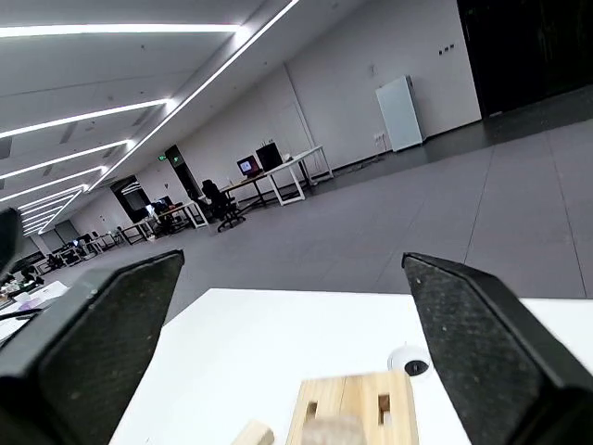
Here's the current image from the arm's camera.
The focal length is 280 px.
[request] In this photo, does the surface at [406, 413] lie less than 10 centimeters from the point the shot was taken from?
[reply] no
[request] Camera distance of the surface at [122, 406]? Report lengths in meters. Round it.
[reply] roughly 0.07 meters
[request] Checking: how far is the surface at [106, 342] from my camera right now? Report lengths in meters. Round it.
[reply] roughly 0.06 meters
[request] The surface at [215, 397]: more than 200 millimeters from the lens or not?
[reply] yes
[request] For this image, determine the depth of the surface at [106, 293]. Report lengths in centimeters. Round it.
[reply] roughly 6 centimeters
